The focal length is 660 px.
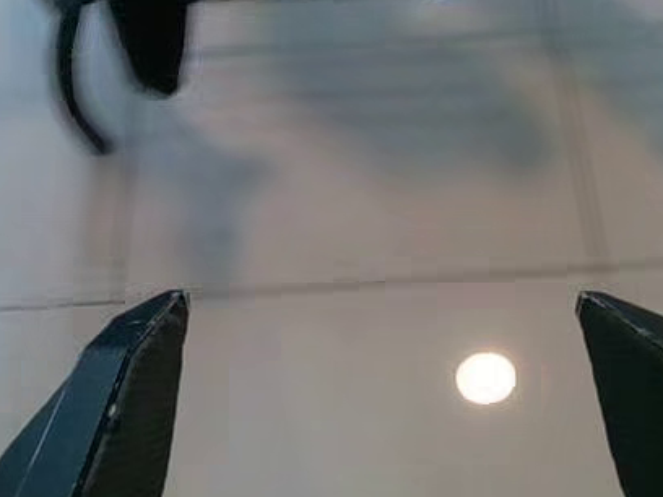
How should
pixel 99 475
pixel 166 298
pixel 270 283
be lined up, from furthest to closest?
pixel 270 283 → pixel 166 298 → pixel 99 475

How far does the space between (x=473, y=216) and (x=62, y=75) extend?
1.826 ft

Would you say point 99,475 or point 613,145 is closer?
point 99,475

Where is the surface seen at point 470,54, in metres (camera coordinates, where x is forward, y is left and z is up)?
(0.938, -0.200, 0.282)

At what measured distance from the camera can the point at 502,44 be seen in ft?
3.073

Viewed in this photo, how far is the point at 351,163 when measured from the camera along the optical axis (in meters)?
0.891

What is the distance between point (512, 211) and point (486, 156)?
0.086m

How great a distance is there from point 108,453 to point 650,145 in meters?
0.907

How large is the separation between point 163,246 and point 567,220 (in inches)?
20.75

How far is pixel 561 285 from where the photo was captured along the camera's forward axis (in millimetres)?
800

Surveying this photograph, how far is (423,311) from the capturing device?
2.648 ft

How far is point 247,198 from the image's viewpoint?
2.922ft

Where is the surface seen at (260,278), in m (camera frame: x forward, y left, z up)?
(0.840, 0.091, -0.037)

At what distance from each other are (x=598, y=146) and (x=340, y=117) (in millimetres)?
350

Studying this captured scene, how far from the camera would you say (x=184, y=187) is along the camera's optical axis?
2.997 ft

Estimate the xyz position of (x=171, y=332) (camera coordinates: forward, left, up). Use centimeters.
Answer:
(10.1, 2.5, -1.3)

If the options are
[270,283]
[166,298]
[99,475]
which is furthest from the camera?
[270,283]

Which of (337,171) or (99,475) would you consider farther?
(337,171)

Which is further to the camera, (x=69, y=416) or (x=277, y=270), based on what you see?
(x=277, y=270)

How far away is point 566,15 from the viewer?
37.28 inches

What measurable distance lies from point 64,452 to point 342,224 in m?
0.787

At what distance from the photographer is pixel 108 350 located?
3.45 inches

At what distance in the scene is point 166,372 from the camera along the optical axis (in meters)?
0.097
